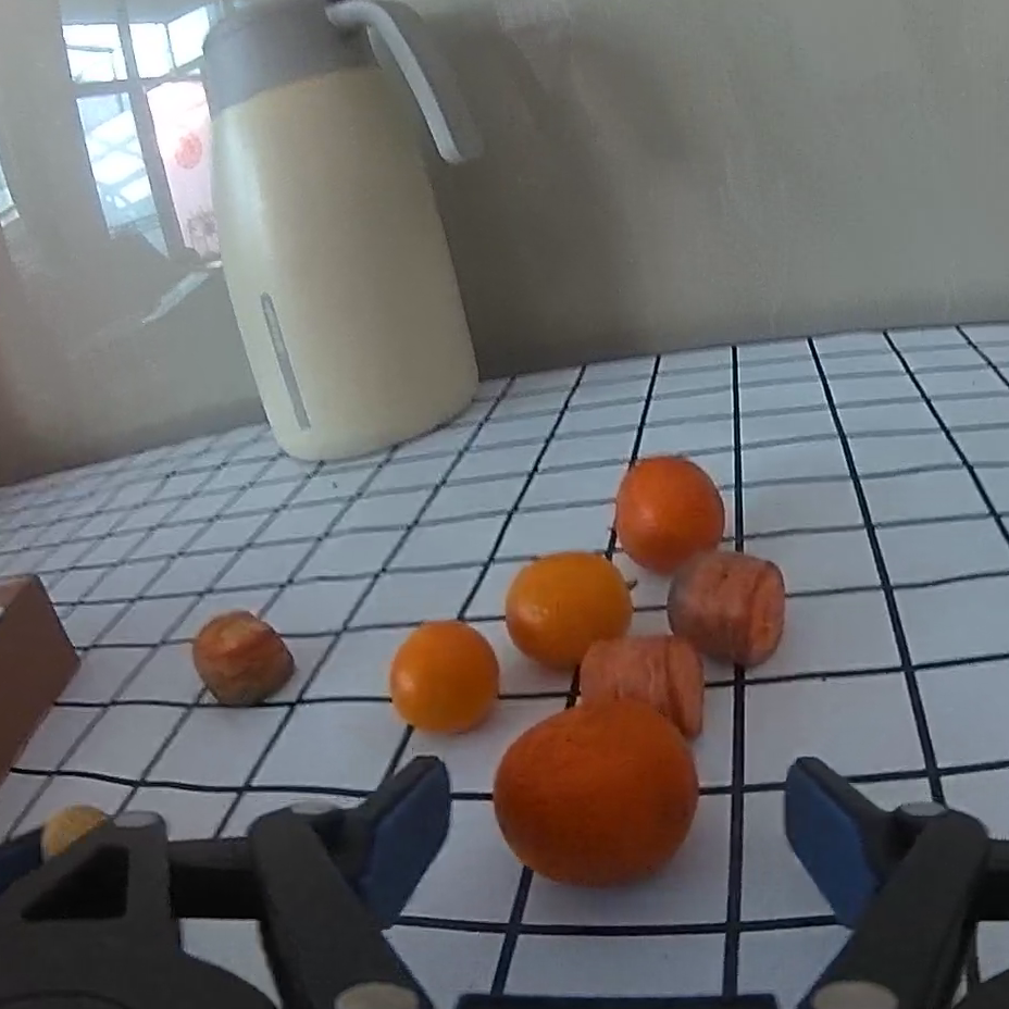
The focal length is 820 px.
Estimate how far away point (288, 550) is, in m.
0.355
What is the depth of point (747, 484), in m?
0.325
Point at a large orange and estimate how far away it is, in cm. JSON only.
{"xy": [598, 787], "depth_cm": 15.2}
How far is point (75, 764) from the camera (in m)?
0.239
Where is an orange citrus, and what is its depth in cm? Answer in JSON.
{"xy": [441, 670], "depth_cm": 21.3}
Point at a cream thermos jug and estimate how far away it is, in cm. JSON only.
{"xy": [339, 272], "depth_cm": 39.0}
